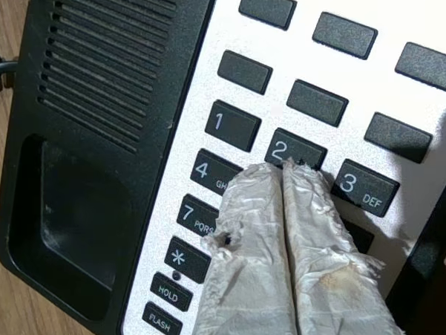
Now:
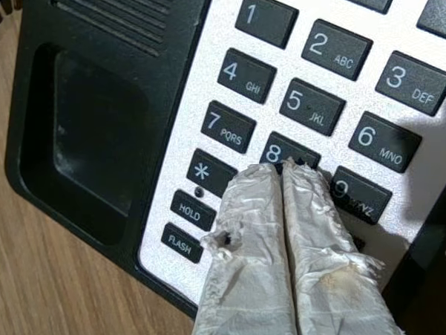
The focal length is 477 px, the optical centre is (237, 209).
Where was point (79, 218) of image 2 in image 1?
[64, 292]
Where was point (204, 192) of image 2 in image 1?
[181, 276]
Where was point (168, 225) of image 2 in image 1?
[149, 304]
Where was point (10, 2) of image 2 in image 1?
[0, 82]
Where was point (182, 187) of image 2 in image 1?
[161, 270]
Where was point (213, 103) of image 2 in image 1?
[187, 196]
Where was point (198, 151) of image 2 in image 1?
[174, 238]
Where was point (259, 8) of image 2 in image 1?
[226, 117]
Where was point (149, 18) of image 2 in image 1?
[128, 118]
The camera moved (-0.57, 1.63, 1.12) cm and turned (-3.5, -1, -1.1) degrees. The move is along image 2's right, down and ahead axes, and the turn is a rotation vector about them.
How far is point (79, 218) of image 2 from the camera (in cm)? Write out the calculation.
In image 1: (64, 292)
Lens distortion: small
Corrected for the turn = (64, 292) rotated by (3.5, 1, 1.1) degrees = (74, 259)
Disparity in y = 259 - 218 = 41 px
Pixels from centre = 259 - 209 = 50 px
Depth = (focal length * move down - pixels from centre * move ahead) / disparity = (477 * 1.63 - 50 * 1.12) / 41 = (777.51 - 56) / 41 = 721.51 / 41 = 17.6 cm
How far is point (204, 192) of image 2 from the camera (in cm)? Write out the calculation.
In image 1: (181, 276)
Lens distortion: small
Corrected for the turn = (181, 276) rotated by (3.5, 1, 1.1) degrees = (189, 245)
Disparity in y = 245 - 192 = 53 px
Pixels from centre = 245 - 209 = 36 px
Depth = (focal length * move down - pixels from centre * move ahead) / disparity = (477 * 1.63 - 36 * 1.12) / 53 = (777.51 - 40.32) / 53 = 737.19 / 53 = 13.9 cm
